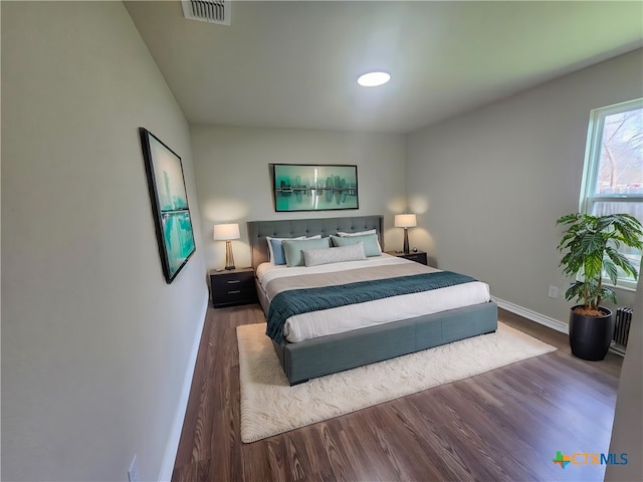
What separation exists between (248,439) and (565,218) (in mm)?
3013

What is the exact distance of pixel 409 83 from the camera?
8.41 feet

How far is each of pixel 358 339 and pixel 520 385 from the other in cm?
126

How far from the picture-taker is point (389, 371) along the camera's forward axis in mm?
2203

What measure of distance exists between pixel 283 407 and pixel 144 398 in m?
0.94

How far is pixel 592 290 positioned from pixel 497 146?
1867 millimetres

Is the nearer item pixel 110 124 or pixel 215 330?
pixel 110 124

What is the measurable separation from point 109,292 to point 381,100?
3058 mm

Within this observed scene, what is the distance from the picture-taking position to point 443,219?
4156 millimetres

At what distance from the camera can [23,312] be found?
0.62 m

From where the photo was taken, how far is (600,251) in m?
2.11

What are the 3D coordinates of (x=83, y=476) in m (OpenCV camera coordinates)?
(-0.70, 0.69, 0.78)

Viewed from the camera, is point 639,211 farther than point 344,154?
No

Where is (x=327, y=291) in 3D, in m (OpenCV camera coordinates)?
(0.05, 0.48, 2.49)

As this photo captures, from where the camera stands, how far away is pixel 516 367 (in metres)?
2.22

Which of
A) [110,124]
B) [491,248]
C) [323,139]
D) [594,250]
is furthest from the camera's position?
[323,139]

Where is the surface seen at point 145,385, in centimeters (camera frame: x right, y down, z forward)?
(-83, 68, 125)

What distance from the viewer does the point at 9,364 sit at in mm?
569

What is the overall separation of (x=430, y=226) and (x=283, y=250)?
2486mm

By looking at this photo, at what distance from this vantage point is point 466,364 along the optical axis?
2.26 m

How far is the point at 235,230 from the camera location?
3738 mm

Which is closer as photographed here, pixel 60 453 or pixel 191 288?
pixel 60 453

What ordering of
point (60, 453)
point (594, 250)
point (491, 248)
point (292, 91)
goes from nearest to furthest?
point (60, 453), point (594, 250), point (292, 91), point (491, 248)
